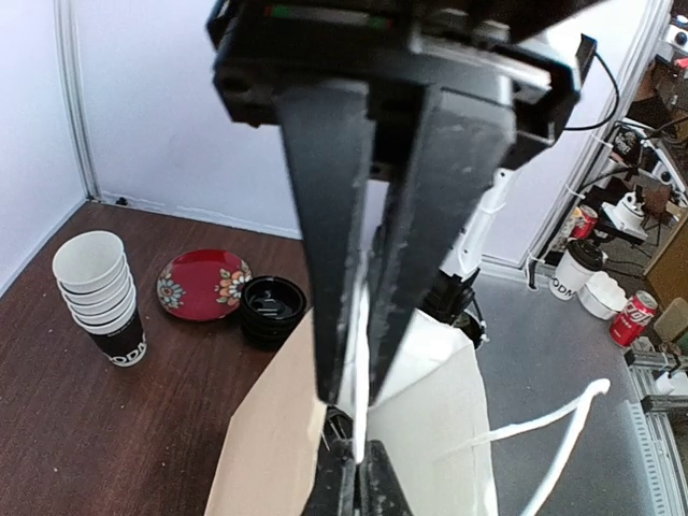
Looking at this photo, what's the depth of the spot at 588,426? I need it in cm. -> 47.1 centimeters
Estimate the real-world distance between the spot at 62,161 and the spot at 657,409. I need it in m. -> 1.300 meters
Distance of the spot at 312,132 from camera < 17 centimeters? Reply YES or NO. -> YES
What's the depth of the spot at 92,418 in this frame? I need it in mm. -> 356 millimeters
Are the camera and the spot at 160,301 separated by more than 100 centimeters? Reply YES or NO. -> NO
